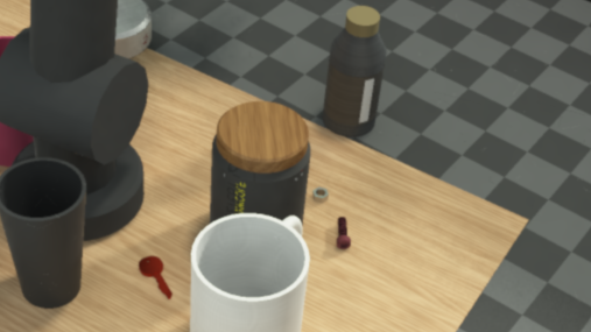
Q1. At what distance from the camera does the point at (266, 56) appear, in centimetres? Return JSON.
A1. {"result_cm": 116.2}

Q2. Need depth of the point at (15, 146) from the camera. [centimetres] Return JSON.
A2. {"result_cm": 100.1}

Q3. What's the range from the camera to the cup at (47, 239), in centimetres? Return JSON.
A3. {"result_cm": 83.6}

